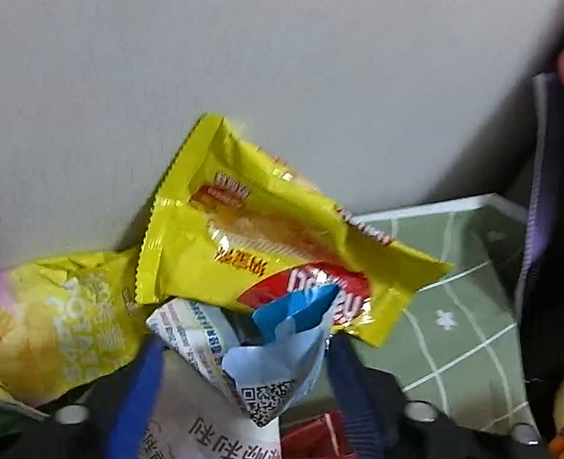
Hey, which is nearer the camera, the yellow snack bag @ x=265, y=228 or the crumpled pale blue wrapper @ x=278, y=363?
The crumpled pale blue wrapper.

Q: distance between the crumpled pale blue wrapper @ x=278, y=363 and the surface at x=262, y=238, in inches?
About 1.9 inches.

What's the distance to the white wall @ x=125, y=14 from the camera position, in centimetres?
About 9.1 centimetres.

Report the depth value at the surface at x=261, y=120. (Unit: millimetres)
About 148 millimetres.

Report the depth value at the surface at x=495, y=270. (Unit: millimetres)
About 233 millimetres.

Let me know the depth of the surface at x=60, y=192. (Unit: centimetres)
About 12.9 centimetres.

